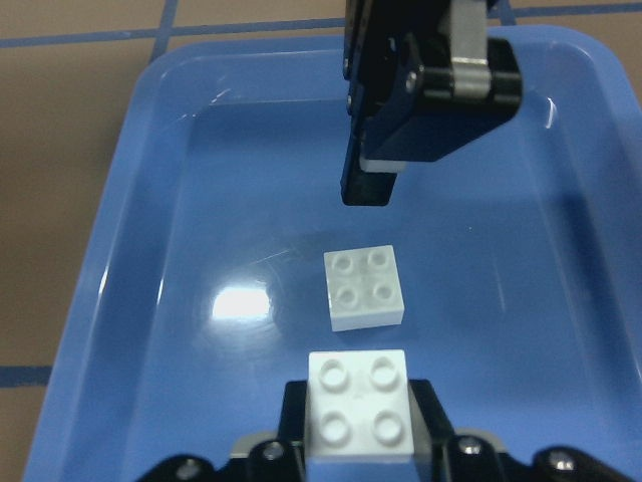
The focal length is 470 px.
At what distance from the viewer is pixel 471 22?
110 millimetres

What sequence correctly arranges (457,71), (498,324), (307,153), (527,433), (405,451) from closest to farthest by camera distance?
(457,71), (405,451), (527,433), (498,324), (307,153)

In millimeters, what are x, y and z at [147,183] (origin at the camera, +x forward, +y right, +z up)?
(239, -90, 30)

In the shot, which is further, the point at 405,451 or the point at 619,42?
the point at 619,42

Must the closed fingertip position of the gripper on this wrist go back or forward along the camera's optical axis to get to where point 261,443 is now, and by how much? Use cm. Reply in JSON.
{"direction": "back", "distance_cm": 4.6}

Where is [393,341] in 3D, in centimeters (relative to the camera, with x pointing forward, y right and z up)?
(21.0, 3.2, -4.5)

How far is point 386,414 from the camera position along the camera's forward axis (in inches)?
5.50

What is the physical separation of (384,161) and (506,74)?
7.3 cm

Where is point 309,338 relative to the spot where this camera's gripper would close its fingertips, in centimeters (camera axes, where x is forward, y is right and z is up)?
(5.3, -1.8, 1.3)

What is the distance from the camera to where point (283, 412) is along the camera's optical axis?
13.6 cm

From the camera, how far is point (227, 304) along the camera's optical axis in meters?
0.225

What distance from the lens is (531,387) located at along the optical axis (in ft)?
0.646

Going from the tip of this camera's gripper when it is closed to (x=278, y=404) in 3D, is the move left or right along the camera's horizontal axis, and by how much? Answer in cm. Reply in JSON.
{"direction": "left", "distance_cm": 3.1}

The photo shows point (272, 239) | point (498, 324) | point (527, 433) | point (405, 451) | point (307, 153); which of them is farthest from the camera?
point (307, 153)

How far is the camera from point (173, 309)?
0.740 ft

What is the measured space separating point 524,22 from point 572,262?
177mm

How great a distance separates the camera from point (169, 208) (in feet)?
0.823

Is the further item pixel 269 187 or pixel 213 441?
pixel 269 187

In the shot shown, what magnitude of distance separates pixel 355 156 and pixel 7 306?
19.1 cm

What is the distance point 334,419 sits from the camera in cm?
14.1

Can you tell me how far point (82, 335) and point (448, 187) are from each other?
0.187 m

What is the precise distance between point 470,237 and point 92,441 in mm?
190

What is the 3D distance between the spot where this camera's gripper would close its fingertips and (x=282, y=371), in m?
0.056

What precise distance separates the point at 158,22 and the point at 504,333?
1.009 ft

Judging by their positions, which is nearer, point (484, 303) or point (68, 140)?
point (484, 303)

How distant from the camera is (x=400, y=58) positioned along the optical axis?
117 millimetres

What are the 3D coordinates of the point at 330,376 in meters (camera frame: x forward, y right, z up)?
(0.148, 0.002, -0.043)
